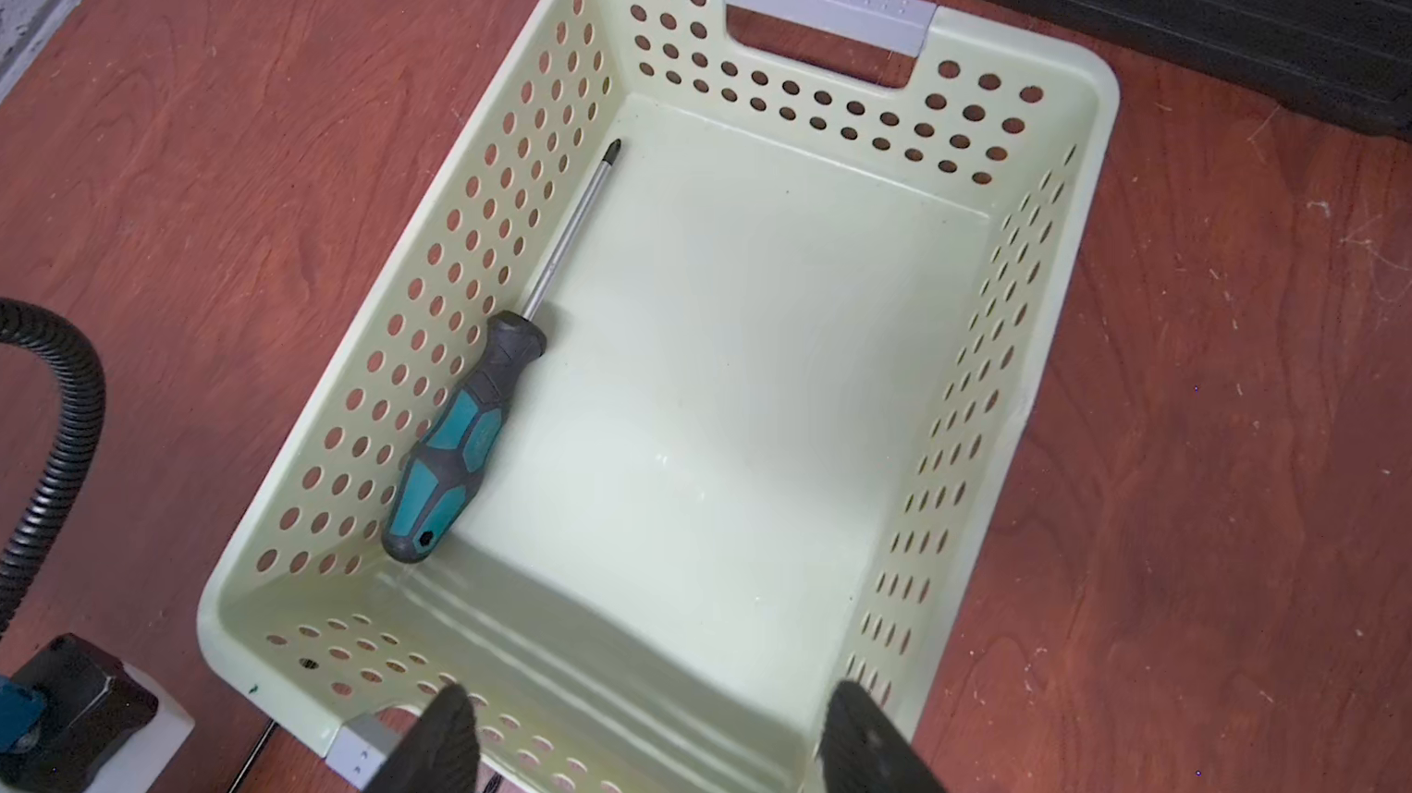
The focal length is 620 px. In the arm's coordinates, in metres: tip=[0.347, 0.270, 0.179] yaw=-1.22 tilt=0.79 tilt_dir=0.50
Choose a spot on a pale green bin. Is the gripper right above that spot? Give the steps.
Pale green bin: pixel (1102, 82)
Spot straight below the gripper: (725, 641)
Offset right in the image ≈ 0.133 m
Offset up in the image ≈ 0.169 m
Image right, in the arm's axes = (cos(yaw), sin(yaw)) = (cos(-1.22), sin(-1.22)) = (0.344, -0.939)
Image up, in the arm's axes = (-sin(yaw), cos(yaw)) = (0.939, 0.344)
Move = offset right × image right + offset up × image up = 0.133 × (0.344, -0.939) + 0.169 × (0.939, 0.344) = (0.204, -0.067) m
Target = tip + move = (0.347, 0.270) + (0.204, -0.067) = (0.551, 0.203) m
Length of the move = √(0.204² + (-0.067)²) = 0.215 m
Lined up (within 0.02 m)? 0.215 ≥ 0.02, so no
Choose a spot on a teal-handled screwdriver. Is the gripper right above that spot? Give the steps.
Teal-handled screwdriver: pixel (458, 447)
Spot straight below the gripper: (725, 641)
Offset right in the image ≈ -0.107 m
Offset up in the image ≈ 0.069 m
Image right, in the arm's axes = (cos(yaw), sin(yaw)) = (cos(-1.22), sin(-1.22)) = (0.344, -0.939)
Image up, in the arm's axes = (-sin(yaw), cos(yaw)) = (0.939, 0.344)
Move = offset right × image right + offset up × image up = -0.107 × (0.344, -0.939) + 0.069 × (0.939, 0.344) = (0.028, 0.124) m
Target = tip + move = (0.347, 0.270) + (0.028, 0.124) = (0.375, 0.394) m
Length of the move = √(0.028² + 0.124²) = 0.127 m
Lined up (within 0.02 m)? 0.127 ≥ 0.02, so no
